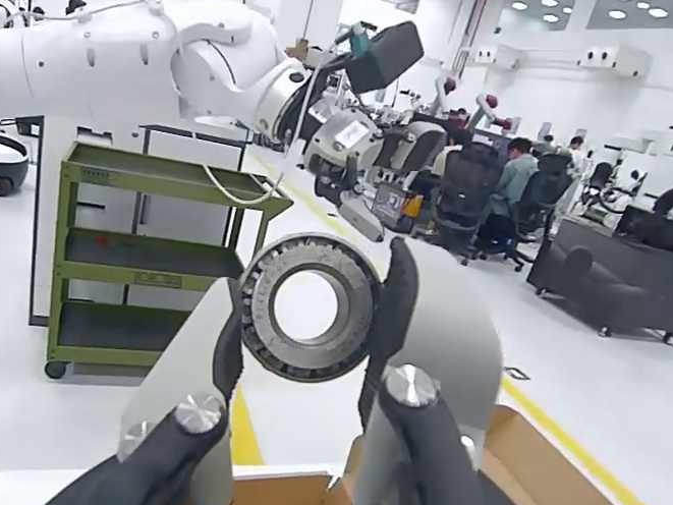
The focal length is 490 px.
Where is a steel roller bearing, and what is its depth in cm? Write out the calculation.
Location: (318, 358)
Endpoints: (310, 235), (310, 382)
Size in pixels = 382 - 235 = 147 px
Real size: about 3.8 cm
Depth = focal length * real size / size in pixels = 490 * 3.8 / 147 = 12.7 cm
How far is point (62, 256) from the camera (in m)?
1.465
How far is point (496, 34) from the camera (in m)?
6.312
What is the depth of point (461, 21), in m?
6.388
